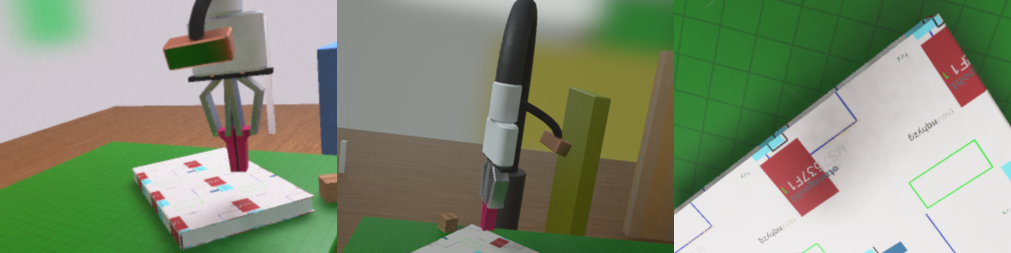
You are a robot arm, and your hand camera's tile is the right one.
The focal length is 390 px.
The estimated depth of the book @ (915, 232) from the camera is 18cm.
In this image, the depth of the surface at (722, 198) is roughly 18cm.
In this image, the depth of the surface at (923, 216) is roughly 18cm.
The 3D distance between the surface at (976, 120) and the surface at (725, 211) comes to 12cm.
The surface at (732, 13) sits 18cm from the camera.
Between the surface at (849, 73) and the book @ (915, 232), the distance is 8cm.
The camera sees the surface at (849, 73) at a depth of 19cm.
